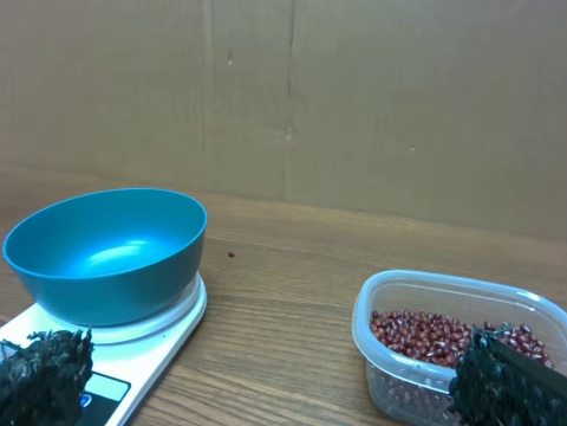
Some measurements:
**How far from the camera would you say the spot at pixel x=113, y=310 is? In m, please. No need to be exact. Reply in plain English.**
From the lens, the spot at pixel x=113, y=310 is about 0.29m away.

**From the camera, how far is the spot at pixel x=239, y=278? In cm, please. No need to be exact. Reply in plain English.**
The spot at pixel x=239, y=278 is at a depth of 44cm.

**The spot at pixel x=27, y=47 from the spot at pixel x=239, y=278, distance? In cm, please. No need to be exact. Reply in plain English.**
As the crow flies, the spot at pixel x=27, y=47 to the spot at pixel x=239, y=278 is 60cm.

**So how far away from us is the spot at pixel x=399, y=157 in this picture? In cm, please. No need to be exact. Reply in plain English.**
The spot at pixel x=399, y=157 has a depth from the camera of 58cm.

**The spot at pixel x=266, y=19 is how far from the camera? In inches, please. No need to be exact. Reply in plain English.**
From the lens, the spot at pixel x=266, y=19 is about 22in away.

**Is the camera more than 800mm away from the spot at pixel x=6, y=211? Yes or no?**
No

